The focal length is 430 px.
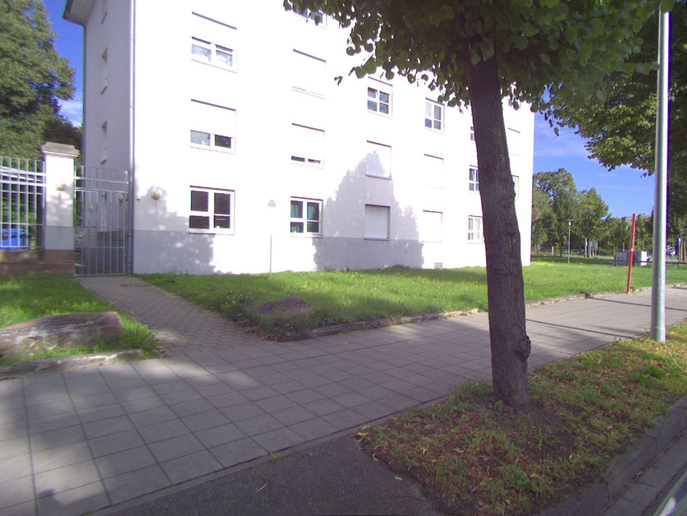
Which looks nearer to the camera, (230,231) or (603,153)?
(603,153)

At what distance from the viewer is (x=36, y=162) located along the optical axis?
11847 mm

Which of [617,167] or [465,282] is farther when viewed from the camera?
[465,282]

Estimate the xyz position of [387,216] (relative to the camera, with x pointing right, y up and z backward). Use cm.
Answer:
(203, 182, -1955)

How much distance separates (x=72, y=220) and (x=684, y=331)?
1451cm

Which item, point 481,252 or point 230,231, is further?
point 481,252

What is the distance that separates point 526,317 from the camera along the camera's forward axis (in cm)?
818

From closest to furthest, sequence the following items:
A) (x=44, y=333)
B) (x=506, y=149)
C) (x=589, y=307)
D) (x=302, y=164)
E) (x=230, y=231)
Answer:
(x=506, y=149)
(x=44, y=333)
(x=589, y=307)
(x=230, y=231)
(x=302, y=164)

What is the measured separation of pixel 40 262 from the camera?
462 inches

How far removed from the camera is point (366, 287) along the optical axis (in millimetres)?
11720

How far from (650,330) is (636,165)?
22.5ft

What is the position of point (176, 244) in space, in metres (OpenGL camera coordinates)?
(-5.30, 0.41, -13.84)

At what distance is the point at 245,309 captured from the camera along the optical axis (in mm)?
7266

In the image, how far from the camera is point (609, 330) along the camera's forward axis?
7.18m

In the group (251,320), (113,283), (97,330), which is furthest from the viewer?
(113,283)

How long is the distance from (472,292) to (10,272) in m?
11.7

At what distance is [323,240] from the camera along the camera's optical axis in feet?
56.7

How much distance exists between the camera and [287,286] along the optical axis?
1105 centimetres

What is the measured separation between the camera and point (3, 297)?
25.7ft

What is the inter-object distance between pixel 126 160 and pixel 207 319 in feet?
29.8

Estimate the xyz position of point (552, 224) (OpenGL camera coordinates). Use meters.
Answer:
(28.92, 4.47, -57.42)

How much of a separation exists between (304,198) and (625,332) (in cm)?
1215

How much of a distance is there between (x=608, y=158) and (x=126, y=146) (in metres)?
14.0
